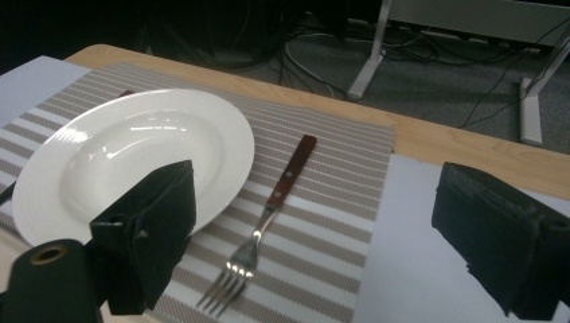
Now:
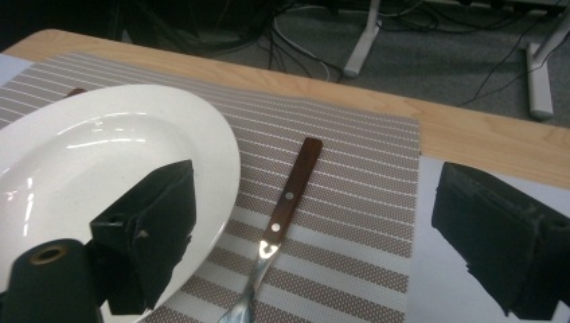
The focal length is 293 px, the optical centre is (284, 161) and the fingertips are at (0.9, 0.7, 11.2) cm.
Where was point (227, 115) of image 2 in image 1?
[245, 116]
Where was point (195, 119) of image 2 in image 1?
[223, 116]
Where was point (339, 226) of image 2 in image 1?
[324, 198]
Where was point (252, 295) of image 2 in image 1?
[257, 239]
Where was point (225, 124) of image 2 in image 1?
[245, 122]
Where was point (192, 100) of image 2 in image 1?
[223, 103]
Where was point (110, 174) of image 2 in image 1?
[158, 152]
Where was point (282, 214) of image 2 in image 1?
[283, 186]
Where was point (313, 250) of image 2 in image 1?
[304, 212]
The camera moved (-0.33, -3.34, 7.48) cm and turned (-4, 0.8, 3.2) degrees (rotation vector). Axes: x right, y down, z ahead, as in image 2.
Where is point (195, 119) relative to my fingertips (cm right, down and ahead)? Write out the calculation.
Same point in image 1: (223, 116)
Lens distortion: small
Corrected for the turn = (223, 116) rotated by (4, -0.8, -3.2) degrees = (215, 98)
Parallax in y = 98 - 119 = -21 px
Pixels from centre = 98 - 161 = -63 px
Depth = (focal length × move down - pixels from centre × move ahead) / parallax = (293 × (-3.34) - (-63) × 7.48) / (-21) = (-978.62 - (-471.24)) / (-21) = -507.38 / (-21) = 24.2 cm
Right of the camera = (x - centre x) × depth / focal length = (195 - 284) × 24.2 / 293 = -7.4 cm
Down from the camera = (y - centre y) × depth / focal length = (119 - 161) × 24.2 / 293 = -3.5 cm
Offset = (right, down, depth) - fingertips = (-7.4, -3.5, 24.2) - (0.9, 0.7, 11.2) = (-8.3, -4.2, 13.0) cm
If I closed now, would that point be between the fingertips? no
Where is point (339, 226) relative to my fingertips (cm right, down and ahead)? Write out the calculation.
Same point in image 1: (324, 198)
Lens distortion: small
Corrected for the turn = (324, 198) rotated by (4, -0.8, -3.2) degrees = (321, 175)
Parallax in y = 175 - 226 = -51 px
Pixels from centre = 175 - 161 = 14 px
Depth = (focal length × move down - pixels from centre × move ahead) / parallax = (293 × (-3.34) - 14 × 7.48) / (-51) = (-978.62 - 104.72) / (-51) = -1083.34 / (-51) = 21.2 cm
Right of the camera = (x - centre x) × depth / focal length = (339 - 284) × 21.2 / 293 = 4.0 cm
Down from the camera = (y - centre y) × depth / focal length = (226 - 161) × 21.2 / 293 = 4.7 cm
Offset = (right, down, depth) - fingertips = (4.0, 4.7, 21.2) - (0.9, 0.7, 11.2) = (3.1, 4.0, 10.0) cm
If I closed now, would that point be between the fingertips? no
